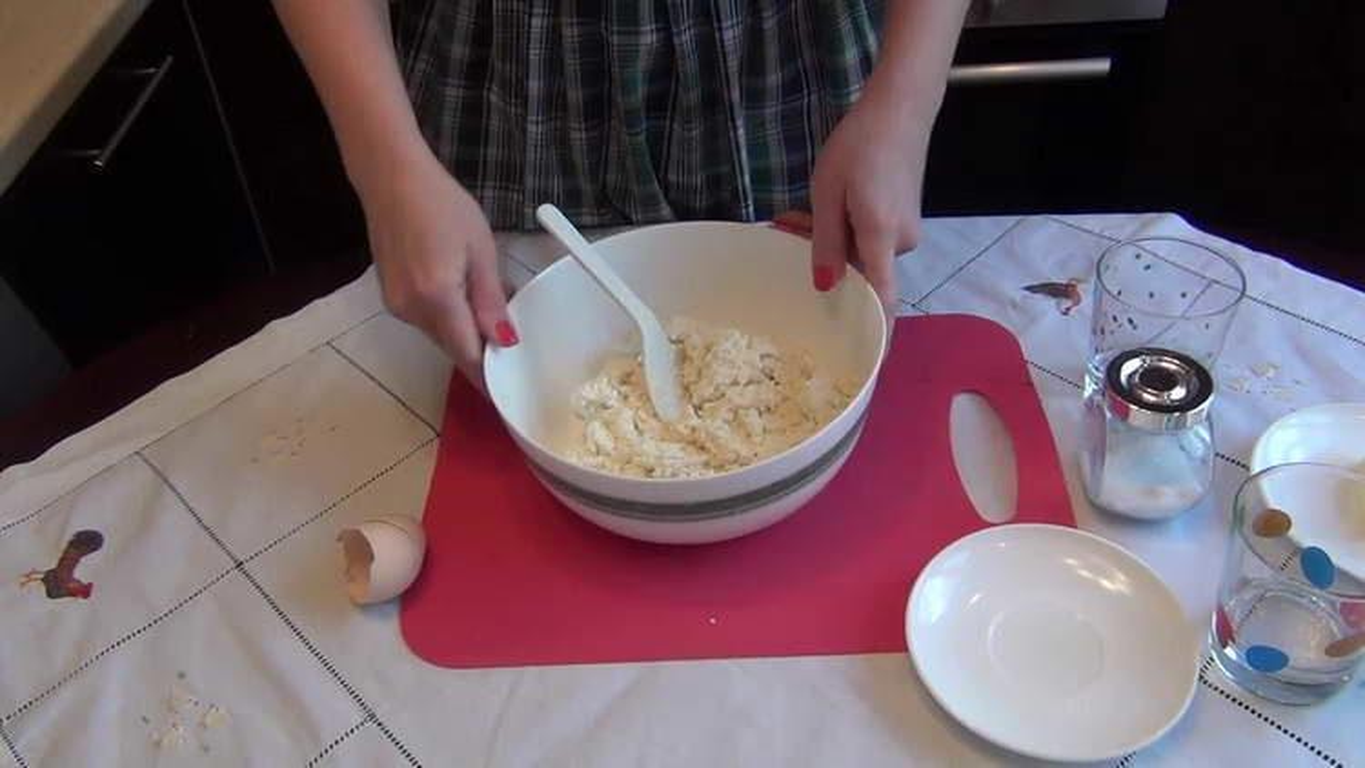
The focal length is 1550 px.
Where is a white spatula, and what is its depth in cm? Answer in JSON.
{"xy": [632, 306], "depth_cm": 86.2}
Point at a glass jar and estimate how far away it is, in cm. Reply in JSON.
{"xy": [1149, 435], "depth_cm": 81.1}
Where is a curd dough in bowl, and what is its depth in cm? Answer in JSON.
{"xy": [717, 408], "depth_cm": 86.1}
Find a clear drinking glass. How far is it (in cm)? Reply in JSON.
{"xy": [1162, 301], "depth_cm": 91.1}
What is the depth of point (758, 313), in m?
0.935
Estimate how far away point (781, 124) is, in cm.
101.7
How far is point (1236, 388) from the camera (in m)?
0.863
